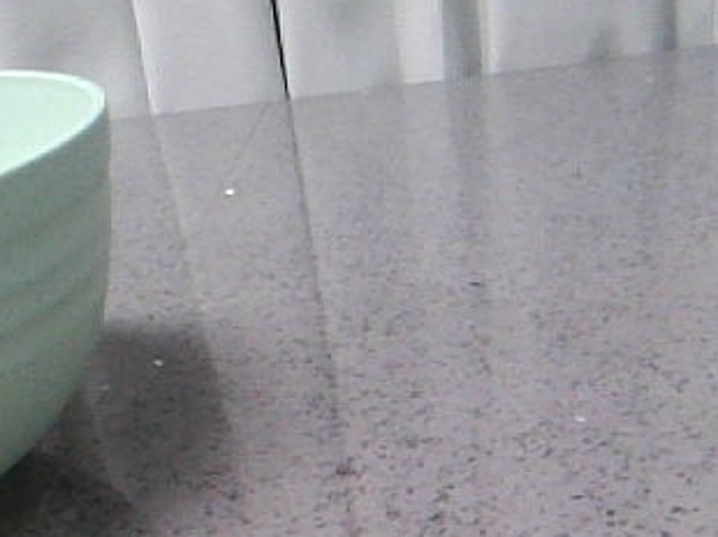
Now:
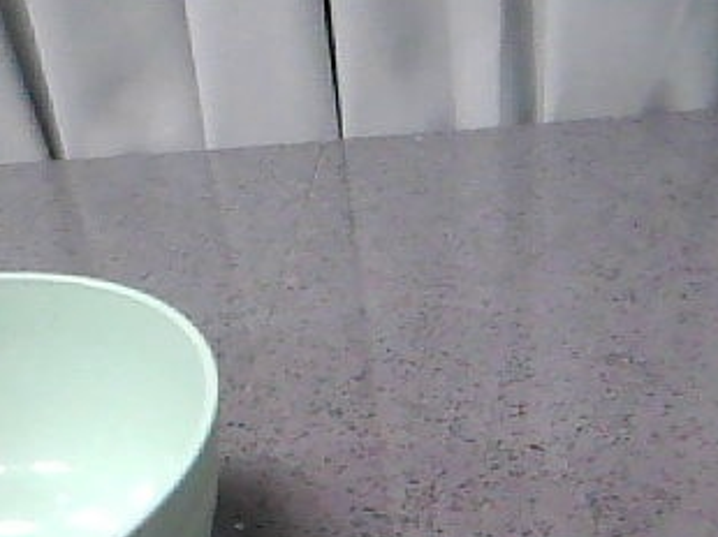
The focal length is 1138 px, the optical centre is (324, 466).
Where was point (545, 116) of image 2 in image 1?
[490, 69]
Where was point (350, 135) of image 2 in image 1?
[296, 94]
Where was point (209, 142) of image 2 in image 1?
[154, 105]
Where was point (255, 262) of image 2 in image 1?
[194, 184]
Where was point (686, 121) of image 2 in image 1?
[631, 61]
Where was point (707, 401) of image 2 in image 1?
[656, 239]
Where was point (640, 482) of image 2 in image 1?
[586, 299]
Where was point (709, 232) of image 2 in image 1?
[656, 128]
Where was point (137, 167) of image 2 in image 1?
hidden
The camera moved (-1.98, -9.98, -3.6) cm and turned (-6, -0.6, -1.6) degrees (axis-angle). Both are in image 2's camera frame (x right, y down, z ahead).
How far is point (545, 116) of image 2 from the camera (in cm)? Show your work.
Match in image 1: (490, 69)
Lens distortion: small
With the camera's turn undone = (490, 69) rotated by (6, 0.6, 1.6) degrees = (523, -66)
Parallax in y = -66 − 116 = -182 px
Pixels from centre = -66 − 466 = -532 px
Depth = (focal length × move down − pixels from centre × move ahead) / parallax = (1138 × (-9.98) − (-532) × (-3.6)) / (-182) = (-11357.24 − 1915.2) / (-182) = -13272.44 / (-182) = 72.9 cm
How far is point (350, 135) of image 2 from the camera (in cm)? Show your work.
Match in image 1: (296, 94)
Lens distortion: small
With the camera's turn undone = (296, 94) rotated by (6, 0.6, 1.6) degrees = (320, -44)
Parallax in y = -44 − 135 = -179 px
Pixels from centre = -44 − 466 = -510 px
Depth = (focal length × move down − pixels from centre × move ahead) / parallax = (1138 × (-9.98) − (-510) × (-3.6)) / (-179) = (-11357.24 − 1836) / (-179) = -13193.24 / (-179) = 73.7 cm
